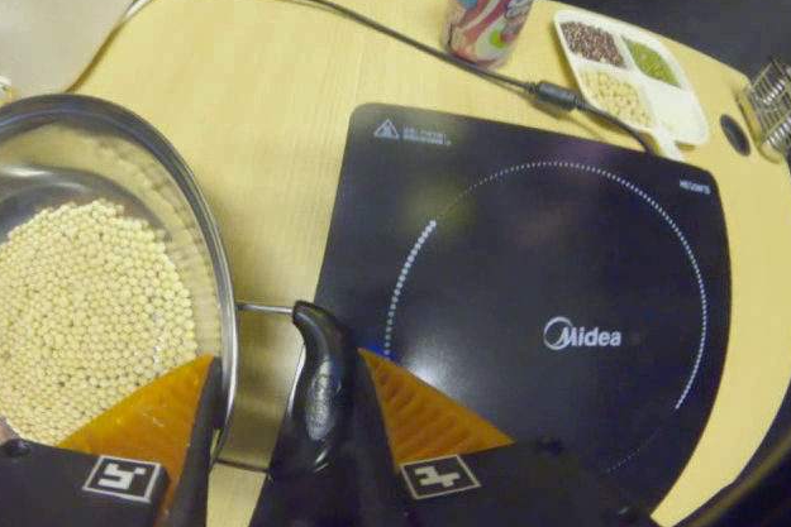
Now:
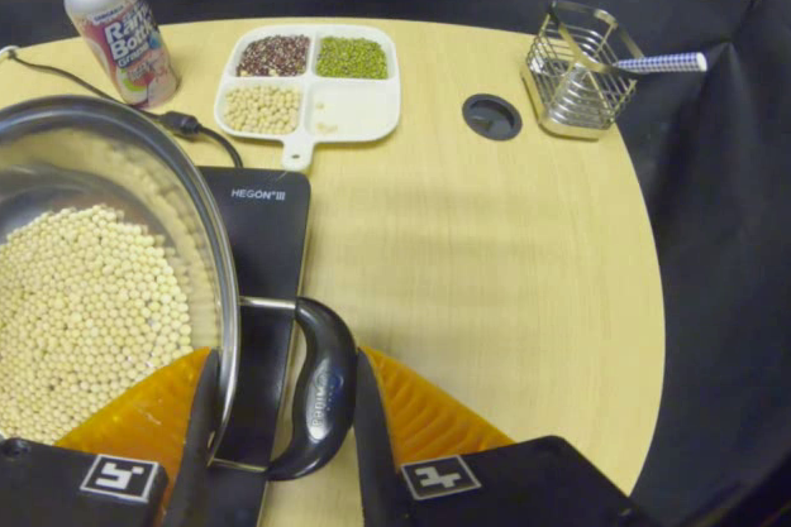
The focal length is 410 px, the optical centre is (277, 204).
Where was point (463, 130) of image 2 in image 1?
[726, 144]
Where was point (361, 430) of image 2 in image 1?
on the gripper
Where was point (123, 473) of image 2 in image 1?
on the gripper
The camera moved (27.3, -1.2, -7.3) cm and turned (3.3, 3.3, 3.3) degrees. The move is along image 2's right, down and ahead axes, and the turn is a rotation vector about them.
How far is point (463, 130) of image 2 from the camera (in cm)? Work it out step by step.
Same point in image 1: (726, 144)
Lens distortion: too large to triangulate
Depth by eye ≈ 30.0 cm
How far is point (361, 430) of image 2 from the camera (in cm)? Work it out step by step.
Same point in image 1: it moves with the camera, so can't triangulate
Depth by eye ≈ 9.7 cm
